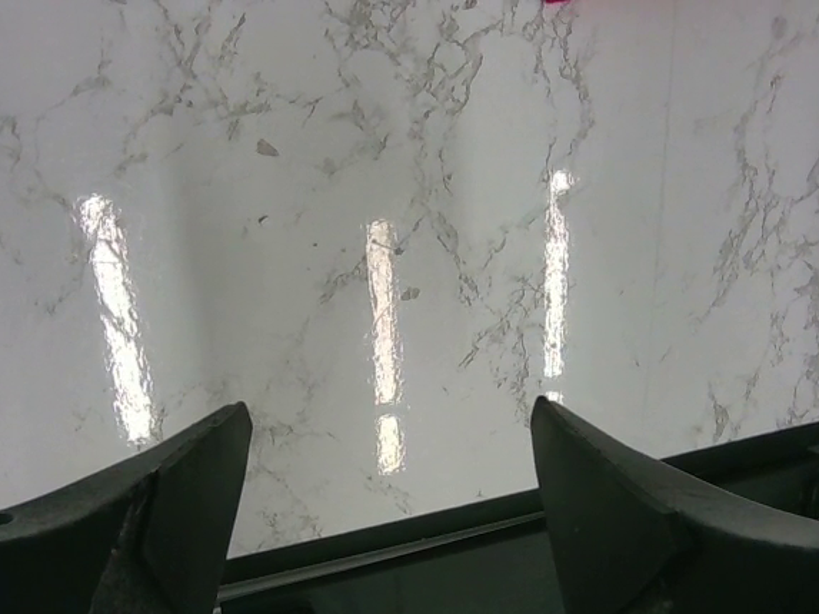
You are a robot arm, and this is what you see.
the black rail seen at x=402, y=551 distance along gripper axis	4.3 cm
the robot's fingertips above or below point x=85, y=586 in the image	above
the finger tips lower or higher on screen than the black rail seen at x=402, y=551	higher
